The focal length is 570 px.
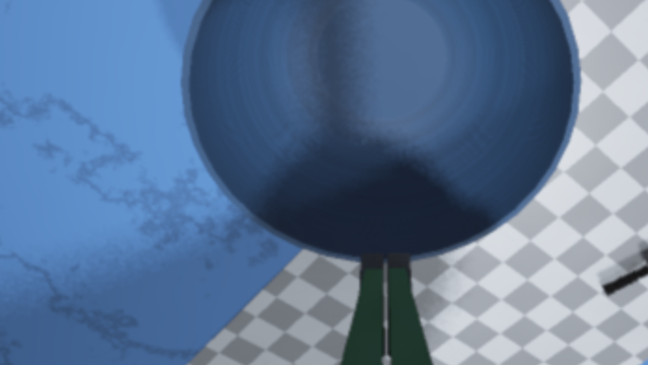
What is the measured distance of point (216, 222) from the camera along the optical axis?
344 millimetres

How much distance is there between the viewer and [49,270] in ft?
1.225

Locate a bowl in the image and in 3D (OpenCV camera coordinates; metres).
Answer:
[380, 79], at (0.028, -0.051, 0.280)

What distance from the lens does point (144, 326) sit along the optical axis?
396mm

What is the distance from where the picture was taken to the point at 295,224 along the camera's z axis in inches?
10.73

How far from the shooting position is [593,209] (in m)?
0.318

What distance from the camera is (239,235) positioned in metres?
0.348

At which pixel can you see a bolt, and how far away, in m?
[637,272], 0.328 m
